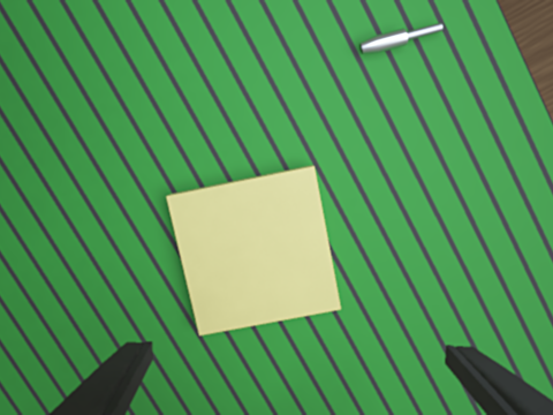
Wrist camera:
Prompt: please estimate depth for the tile located at (255, 250)
[centimetres]
Response: 23.4

Prompt: Compute the depth of the plug located at (396, 38) in camera coordinates. [centimetres]
Response: 22.0

Prompt: dist the spot at pixel (418, 413) to the plug located at (396, 38) (centimetres)?
Response: 19.8

Prompt: Based on this photo, what's the distance between the spot at pixel (406, 102) and the tile located at (255, 250) (centimetres)?
Response: 10.5

Prompt: the spot at pixel (120, 92) further than 30 centimeters from cam
(yes/no)
Response: No

